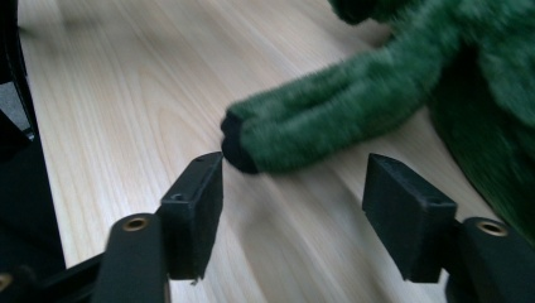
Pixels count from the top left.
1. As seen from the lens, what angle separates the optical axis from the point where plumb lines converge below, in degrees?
approx. 31°
